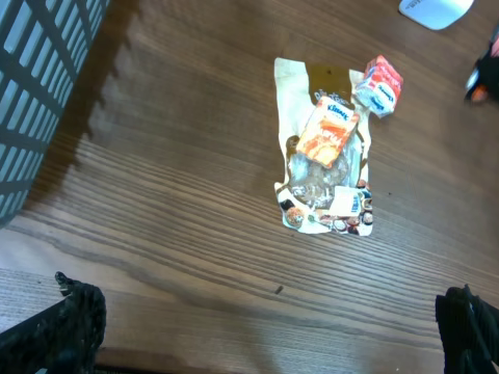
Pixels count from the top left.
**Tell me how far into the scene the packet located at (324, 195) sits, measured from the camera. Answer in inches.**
17.1

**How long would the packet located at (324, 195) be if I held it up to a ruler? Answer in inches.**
8.8

